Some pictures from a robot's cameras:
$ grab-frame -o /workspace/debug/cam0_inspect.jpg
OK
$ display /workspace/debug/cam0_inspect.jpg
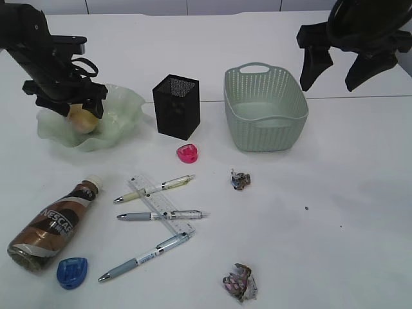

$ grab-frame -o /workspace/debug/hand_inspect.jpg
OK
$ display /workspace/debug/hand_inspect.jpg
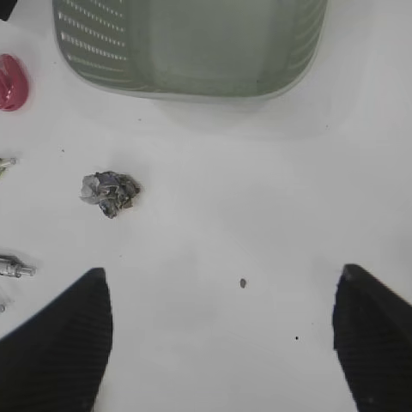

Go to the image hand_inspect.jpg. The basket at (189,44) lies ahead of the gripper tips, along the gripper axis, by 23.5 centimetres.
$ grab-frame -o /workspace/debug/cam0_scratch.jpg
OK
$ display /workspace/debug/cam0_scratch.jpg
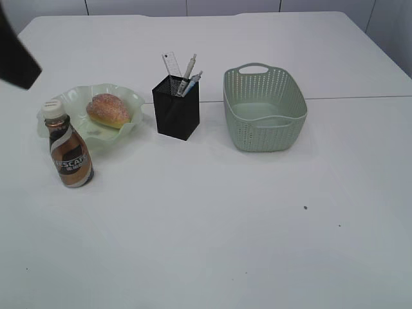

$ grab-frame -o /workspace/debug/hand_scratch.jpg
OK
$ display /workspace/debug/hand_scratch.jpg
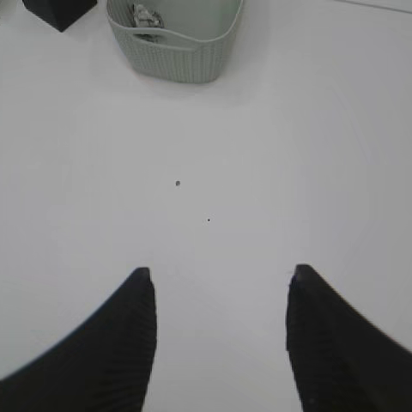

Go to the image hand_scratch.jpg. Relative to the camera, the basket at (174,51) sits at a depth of 48.1 centimetres.
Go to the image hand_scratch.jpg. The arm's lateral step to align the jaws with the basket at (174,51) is 4.4 centimetres left.
